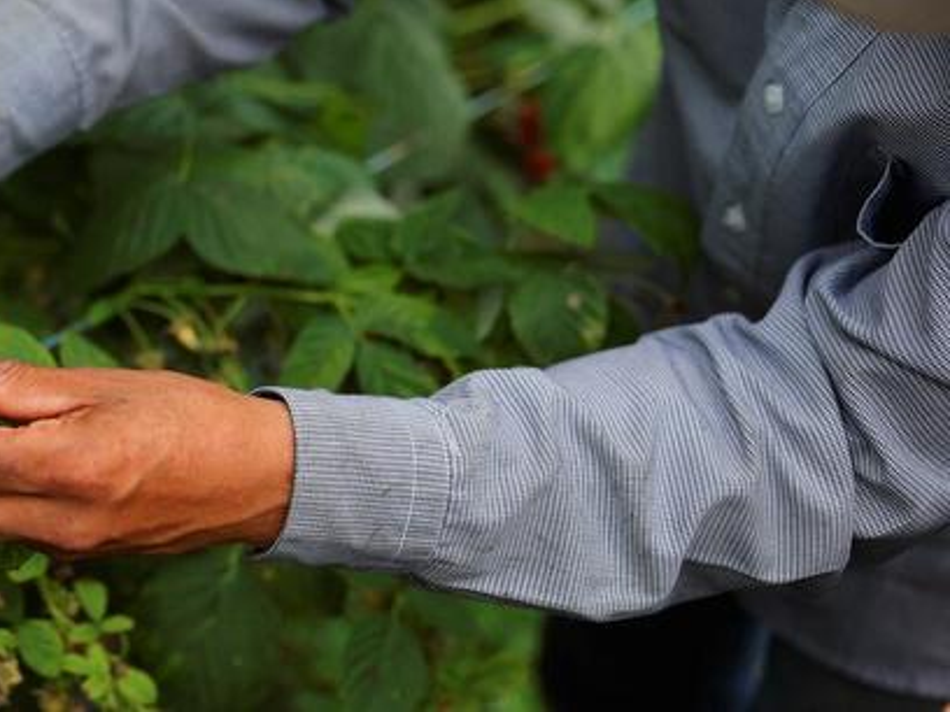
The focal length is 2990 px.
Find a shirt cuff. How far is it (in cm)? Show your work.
Location: (366, 482)
Edge pixels: (345, 396), (387, 568)
Span in pixels = √((387 - 345)² + (568 - 396)²) = 177 px
Actual span ≈ 7.8 cm
Depth = focal length · actual span / span in pixels = 2990 · 7.8 / 177 = 131.8 cm
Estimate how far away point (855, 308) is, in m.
1.341
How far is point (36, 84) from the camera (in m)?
1.489
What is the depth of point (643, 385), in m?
1.361
